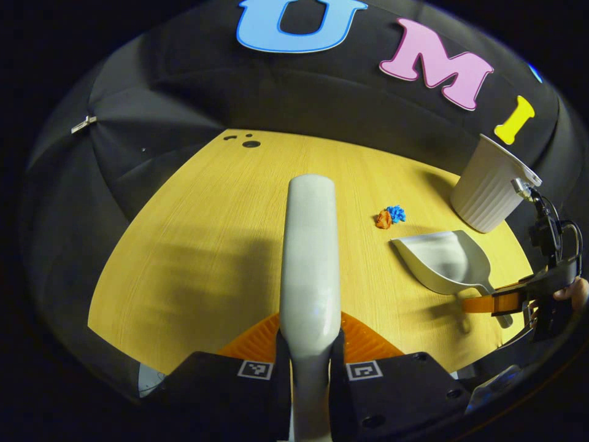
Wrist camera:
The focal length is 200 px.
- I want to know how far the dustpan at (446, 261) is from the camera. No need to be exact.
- ~0.29 m
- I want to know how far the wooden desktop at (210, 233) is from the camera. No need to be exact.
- ~0.31 m
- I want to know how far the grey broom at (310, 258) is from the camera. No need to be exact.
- ~0.12 m
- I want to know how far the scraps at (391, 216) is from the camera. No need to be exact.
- ~0.36 m
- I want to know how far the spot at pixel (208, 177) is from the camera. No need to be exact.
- ~0.42 m
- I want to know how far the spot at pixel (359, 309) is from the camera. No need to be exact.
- ~0.23 m
